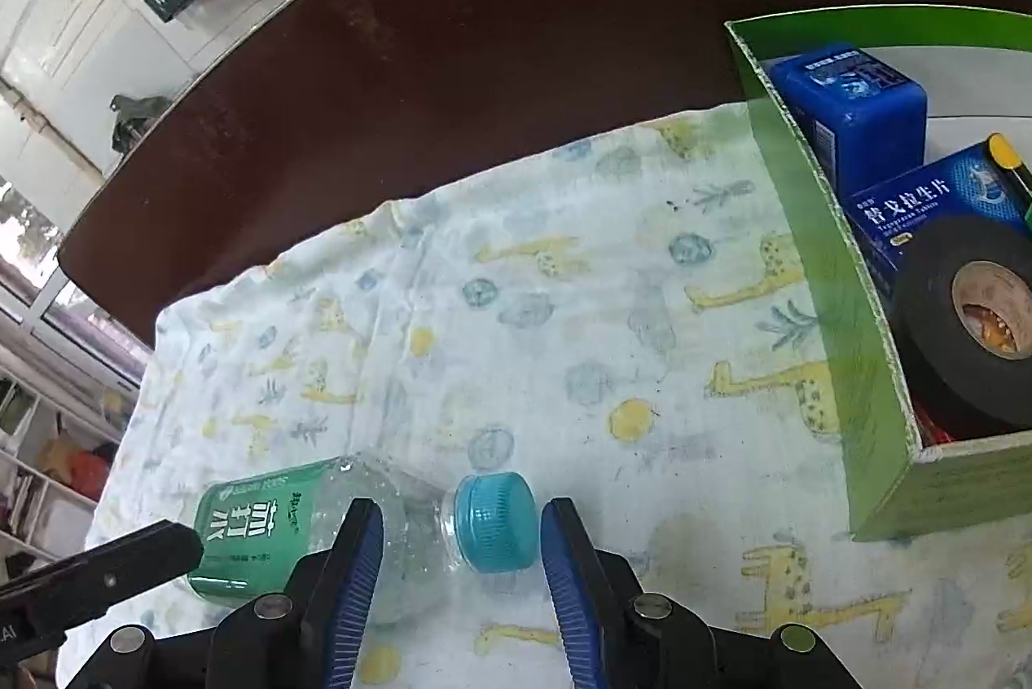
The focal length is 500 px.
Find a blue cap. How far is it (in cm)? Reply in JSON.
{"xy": [495, 514], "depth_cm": 12.7}
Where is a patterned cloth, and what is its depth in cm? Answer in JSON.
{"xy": [595, 315], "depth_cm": 20.5}
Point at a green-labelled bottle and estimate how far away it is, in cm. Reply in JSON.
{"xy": [255, 525], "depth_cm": 16.2}
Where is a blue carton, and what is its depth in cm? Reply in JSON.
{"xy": [862, 153], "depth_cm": 12.8}
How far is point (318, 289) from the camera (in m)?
0.345
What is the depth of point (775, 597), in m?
0.115
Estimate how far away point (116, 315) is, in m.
0.462
